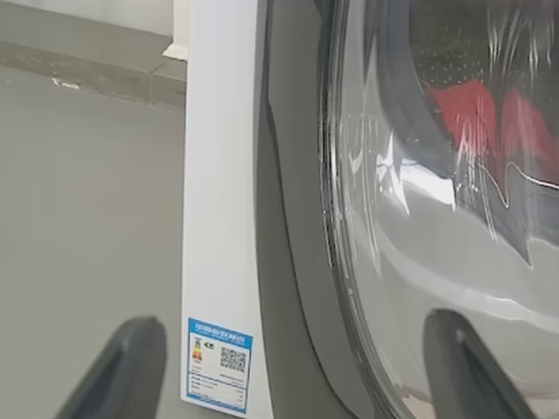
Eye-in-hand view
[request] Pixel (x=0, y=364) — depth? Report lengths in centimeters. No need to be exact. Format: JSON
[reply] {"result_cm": 79}
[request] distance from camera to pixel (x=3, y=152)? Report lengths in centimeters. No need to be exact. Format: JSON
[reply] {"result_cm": 121}
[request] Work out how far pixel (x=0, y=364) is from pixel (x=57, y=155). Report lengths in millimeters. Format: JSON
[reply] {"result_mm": 516}
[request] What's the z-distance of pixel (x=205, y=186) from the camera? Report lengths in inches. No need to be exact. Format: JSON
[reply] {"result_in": 23}
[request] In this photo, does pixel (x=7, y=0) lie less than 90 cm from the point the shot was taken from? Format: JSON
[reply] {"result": false}
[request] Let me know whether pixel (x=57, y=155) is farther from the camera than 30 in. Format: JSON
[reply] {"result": true}
